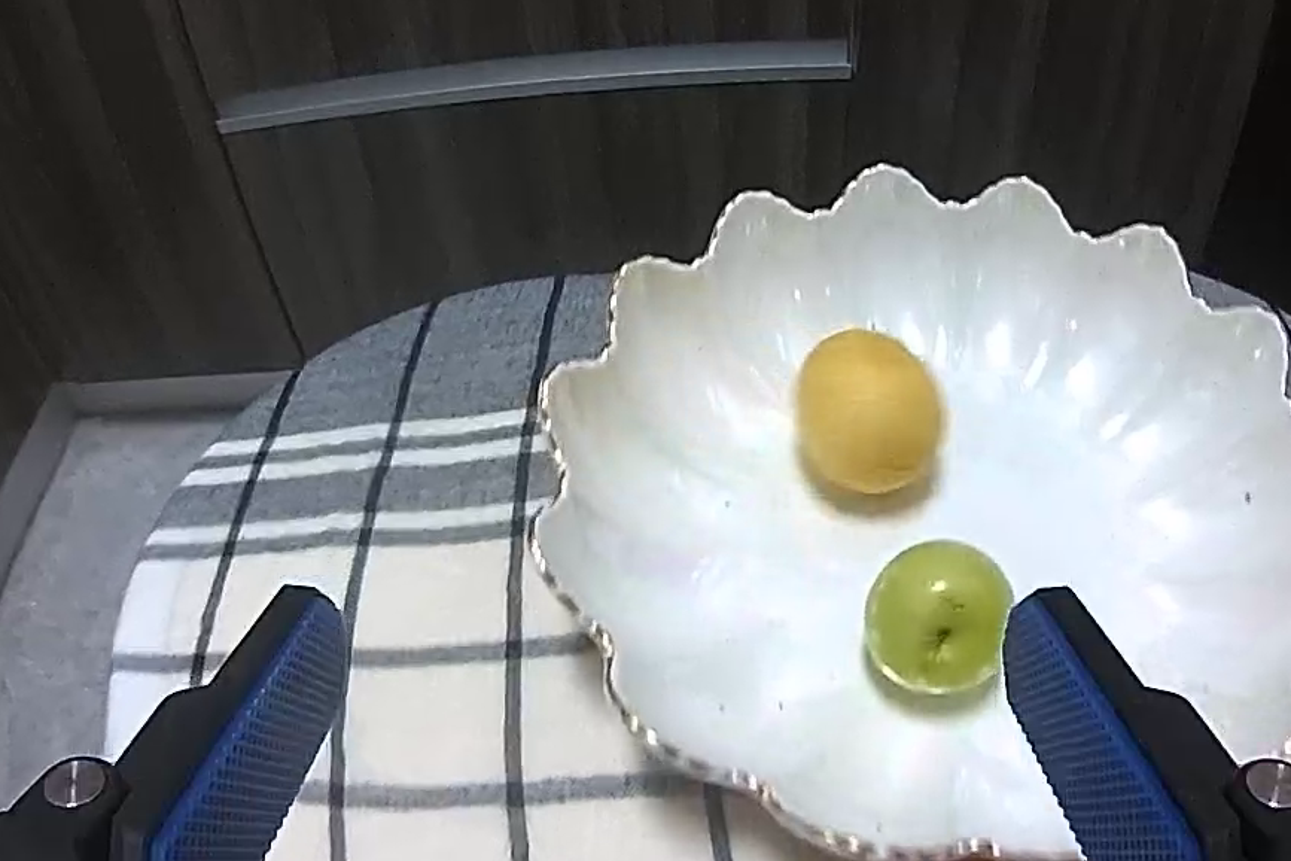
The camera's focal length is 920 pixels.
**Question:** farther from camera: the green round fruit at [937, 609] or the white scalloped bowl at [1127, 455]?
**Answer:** white scalloped bowl

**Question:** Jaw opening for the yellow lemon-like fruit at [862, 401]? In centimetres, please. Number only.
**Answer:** 5.1

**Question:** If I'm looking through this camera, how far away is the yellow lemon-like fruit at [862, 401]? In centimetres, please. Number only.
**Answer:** 30.6

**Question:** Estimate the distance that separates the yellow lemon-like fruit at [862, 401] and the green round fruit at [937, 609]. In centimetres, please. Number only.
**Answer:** 8.0

